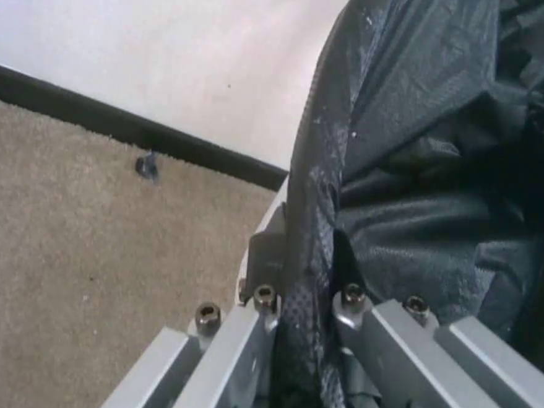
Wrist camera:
depth at the spot at (99, 329)	43.0 cm
the spot at (156, 248) ↔ the spot at (99, 329) distance	12.5 cm
less depth (the spot at (146, 63) vs the spot at (166, 205))	The spot at (146, 63)
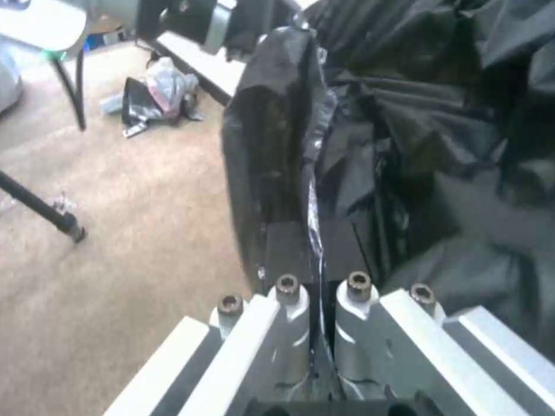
depth at the spot at (27, 336)	59.2 cm
the spot at (75, 265) ↔ the spot at (29, 222) distance	21.9 cm
less depth (the spot at (29, 222) vs the spot at (13, 100))	The spot at (29, 222)
